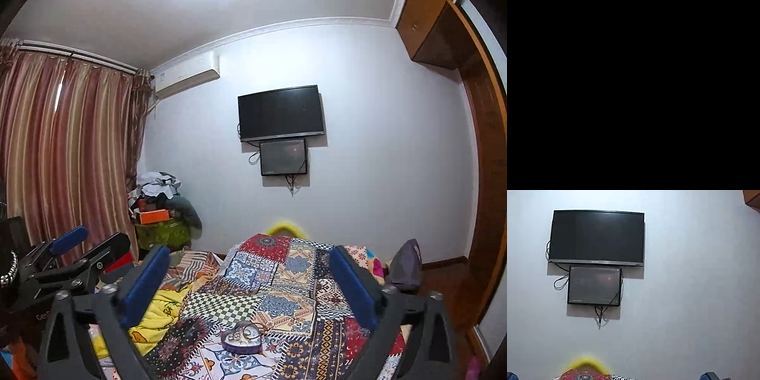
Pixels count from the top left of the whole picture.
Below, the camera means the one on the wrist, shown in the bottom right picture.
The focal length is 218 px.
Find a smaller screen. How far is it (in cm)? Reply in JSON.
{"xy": [595, 285], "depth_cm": 161.6}
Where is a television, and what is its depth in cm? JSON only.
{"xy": [597, 238], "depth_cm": 160.2}
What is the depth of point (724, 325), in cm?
171.0
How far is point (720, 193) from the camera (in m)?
1.660
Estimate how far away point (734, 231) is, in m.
1.674
